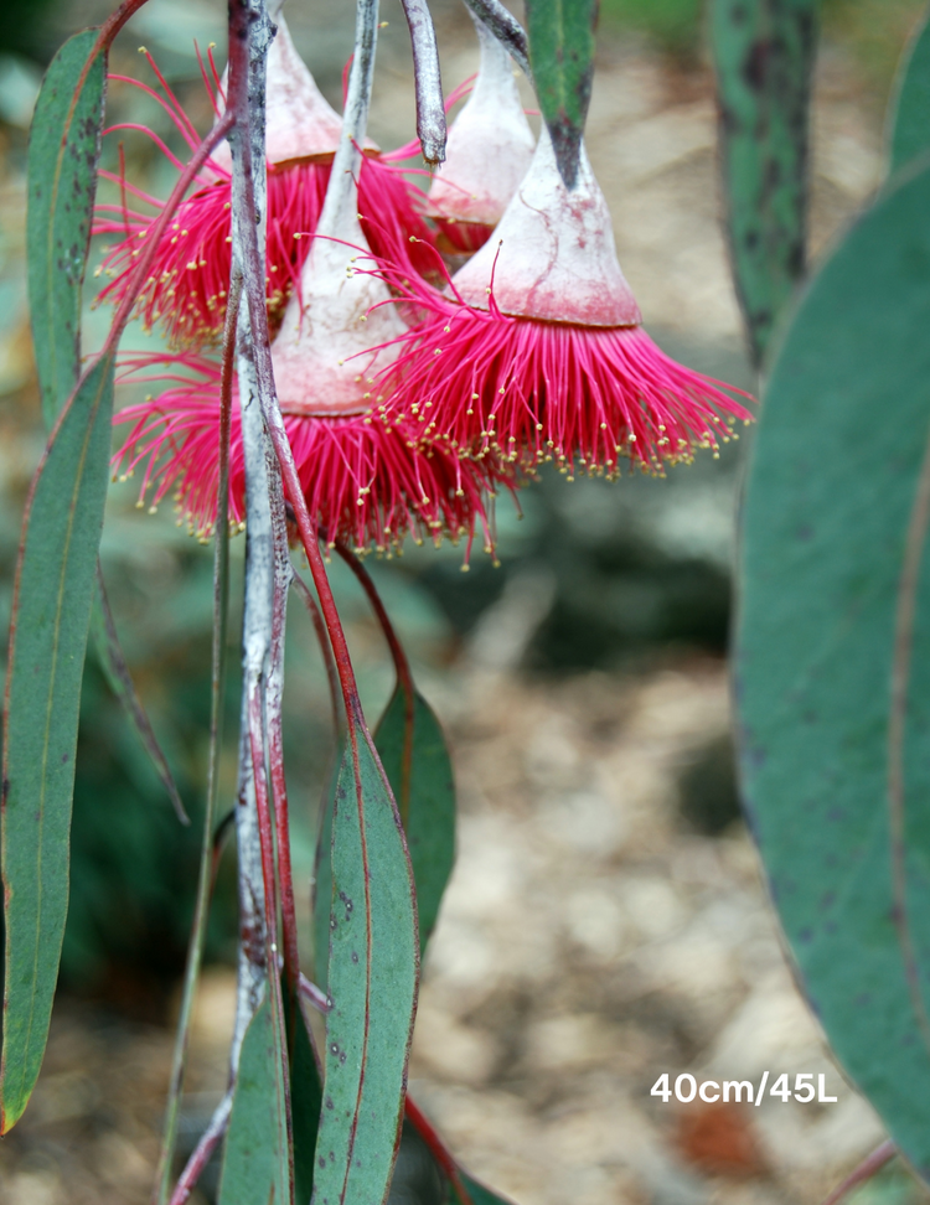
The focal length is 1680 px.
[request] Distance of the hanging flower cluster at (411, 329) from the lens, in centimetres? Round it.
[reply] 22 centimetres
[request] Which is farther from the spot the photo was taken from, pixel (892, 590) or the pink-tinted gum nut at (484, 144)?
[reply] the pink-tinted gum nut at (484, 144)
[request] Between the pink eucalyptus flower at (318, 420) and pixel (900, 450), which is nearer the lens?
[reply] pixel (900, 450)
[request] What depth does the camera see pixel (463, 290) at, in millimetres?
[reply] 218 millimetres
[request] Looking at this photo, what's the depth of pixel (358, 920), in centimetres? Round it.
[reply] 20 centimetres
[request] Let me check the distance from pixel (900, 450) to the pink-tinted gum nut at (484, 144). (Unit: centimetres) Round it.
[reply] 10 centimetres
